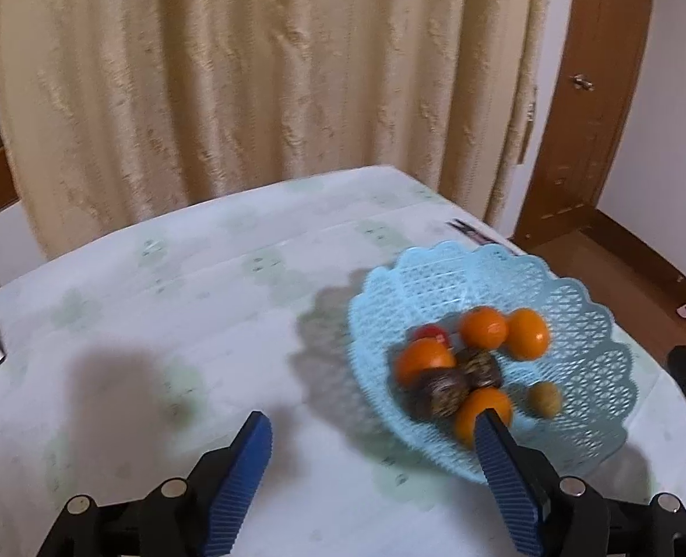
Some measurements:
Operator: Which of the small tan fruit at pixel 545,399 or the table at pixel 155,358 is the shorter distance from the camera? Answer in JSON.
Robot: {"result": "small tan fruit"}
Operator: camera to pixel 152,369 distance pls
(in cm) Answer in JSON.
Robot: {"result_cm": 25.8}
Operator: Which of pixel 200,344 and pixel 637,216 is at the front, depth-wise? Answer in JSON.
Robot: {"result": "pixel 200,344"}
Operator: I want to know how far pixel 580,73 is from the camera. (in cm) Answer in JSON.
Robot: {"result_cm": 109.5}
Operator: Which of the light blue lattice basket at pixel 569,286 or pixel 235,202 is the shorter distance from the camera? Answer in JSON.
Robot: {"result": "light blue lattice basket at pixel 569,286"}
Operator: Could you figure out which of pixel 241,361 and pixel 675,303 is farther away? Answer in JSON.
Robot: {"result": "pixel 675,303"}
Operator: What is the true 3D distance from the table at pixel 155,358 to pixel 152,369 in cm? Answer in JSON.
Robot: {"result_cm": 1.2}
